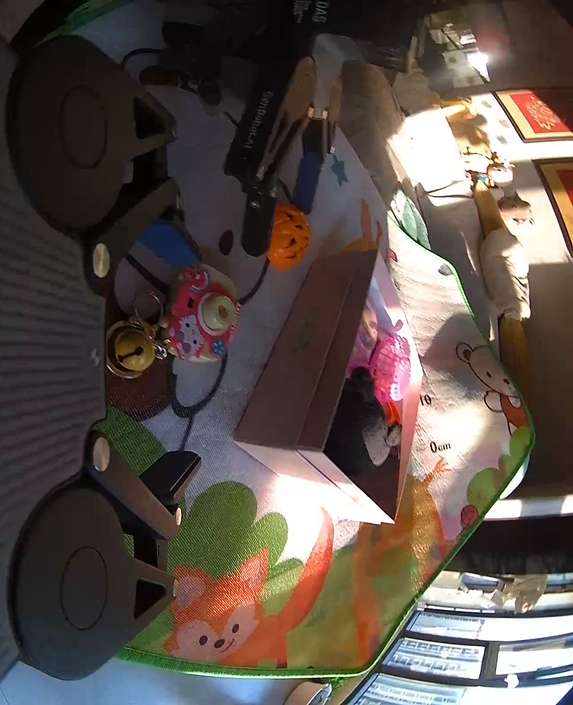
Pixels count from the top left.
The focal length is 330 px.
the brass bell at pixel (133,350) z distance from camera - 15.2 centimetres.
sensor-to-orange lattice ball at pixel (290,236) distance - 25.0 centimetres.
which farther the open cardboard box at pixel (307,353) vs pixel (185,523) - The open cardboard box at pixel (307,353).
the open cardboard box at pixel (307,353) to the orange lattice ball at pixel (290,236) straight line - 9.5 centimetres.
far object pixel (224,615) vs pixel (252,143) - Pixel (224,615).
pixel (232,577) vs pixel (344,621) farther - Pixel (344,621).
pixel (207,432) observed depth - 20.5 centimetres.
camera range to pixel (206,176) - 20.9 centimetres.
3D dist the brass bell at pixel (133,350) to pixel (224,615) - 21.0 centimetres.
